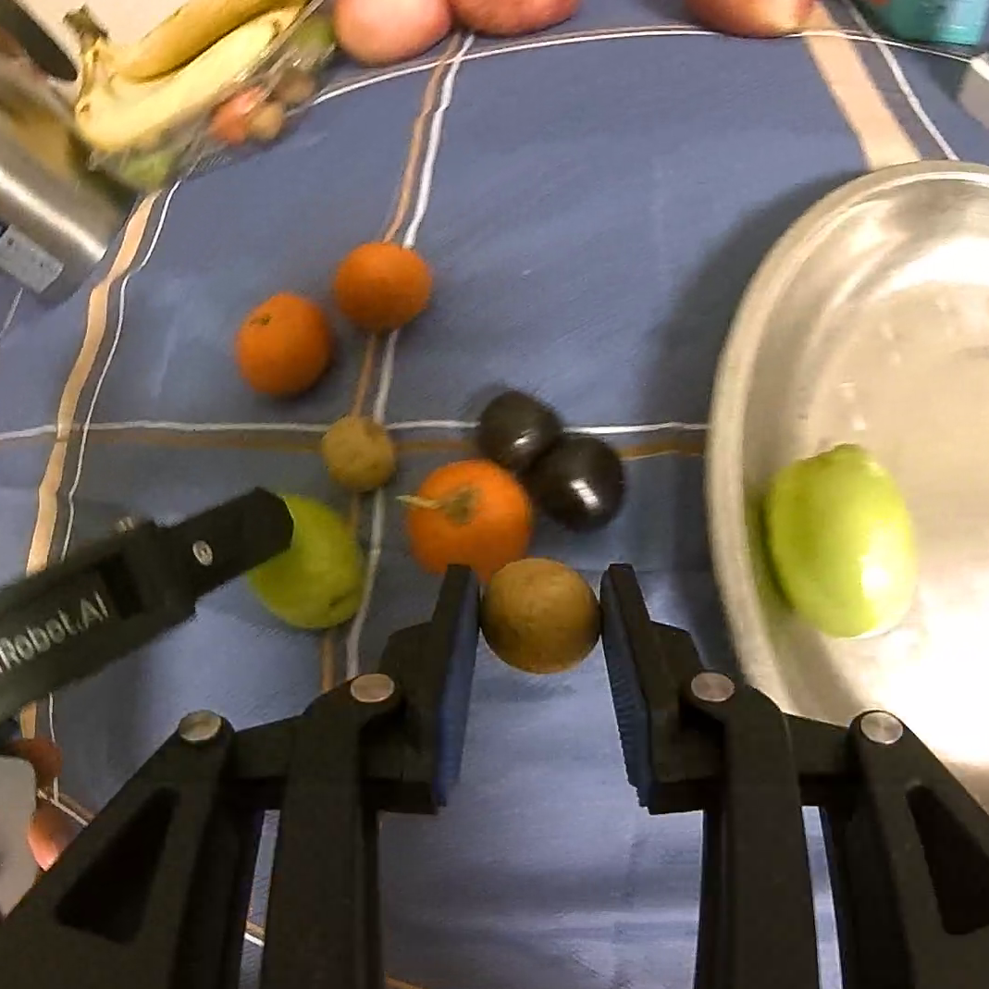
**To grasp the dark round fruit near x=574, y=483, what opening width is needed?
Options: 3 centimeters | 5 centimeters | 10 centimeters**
3 centimeters

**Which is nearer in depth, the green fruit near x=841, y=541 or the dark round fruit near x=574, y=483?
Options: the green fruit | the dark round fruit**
the green fruit

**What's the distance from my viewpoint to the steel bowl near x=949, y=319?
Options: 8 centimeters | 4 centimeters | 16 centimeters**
16 centimeters

